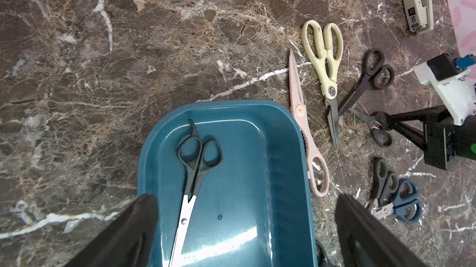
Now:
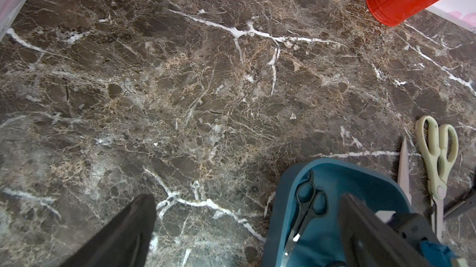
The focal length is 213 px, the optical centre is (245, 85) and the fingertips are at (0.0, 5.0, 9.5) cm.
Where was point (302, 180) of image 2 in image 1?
[182, 138]
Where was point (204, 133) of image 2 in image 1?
[12, 135]
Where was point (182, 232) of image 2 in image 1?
out of view
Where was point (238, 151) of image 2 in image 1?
[78, 139]
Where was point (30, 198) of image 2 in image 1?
out of view
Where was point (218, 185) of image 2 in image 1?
[60, 192]
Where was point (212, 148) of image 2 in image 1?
[32, 150]
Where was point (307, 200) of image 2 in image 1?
[195, 156]
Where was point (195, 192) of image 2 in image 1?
[23, 215]
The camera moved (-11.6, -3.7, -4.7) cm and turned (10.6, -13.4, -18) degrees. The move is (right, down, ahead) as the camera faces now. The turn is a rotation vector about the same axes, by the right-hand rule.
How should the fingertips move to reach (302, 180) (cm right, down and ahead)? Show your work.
In image 1: (182, 138)
Lens distortion: small
With the camera's turn undone = (182, 138) rotated by (-10.6, 13.4, 18) degrees = (212, 163)
Shift in x = 212 − 302 = -90 px
Pixels from centre = 212 − 245 = -33 px
Depth = (focal length × move right − pixels from centre × move ahead) ÷ shift = (213 × (-11.6) − (-33) × (-4.7)) ÷ (-90) = (-2470.8 − 155.1) ÷ (-90) = -2625.9 ÷ (-90) = 29.2 cm
Right of the camera ≈ 7.7 cm
Down from the camera ≈ 12.3 cm
Offset = (right, down, depth) − fingertips = (7.7, 12.3, 29.2) − (0.0, 5.0, 9.5) = (7.7, 7.3, 19.7) cm
Would closing now pinch that exact spot? no
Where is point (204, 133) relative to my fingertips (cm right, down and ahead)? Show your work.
In image 1: (12, 135)
Lens distortion: small
With the camera's turn undone = (12, 135) rotated by (-10.6, 13.4, 18) degrees = (87, 107)
Shift in x = 87 − 204 = -117 px
Pixels from centre = 87 − 245 = -158 px
Depth = (focal length × move right − pixels from centre × move ahead) ÷ shift = (213 × (-11.6) − (-158) × (-4.7)) ÷ (-117) = (-2470.8 − 742.6) ÷ (-117) = -3213.4 ÷ (-117) = 27.5 cm
Right of the camera ≈ -5.3 cm
Down from the camera ≈ 5.7 cm
Offset = (right, down, depth) − fingertips = (-5.3, 5.7, 27.5) − (0.0, 5.0, 9.5) = (-5.3, 0.7, 18.0) cm
Would closing now pinch that exact spot? no
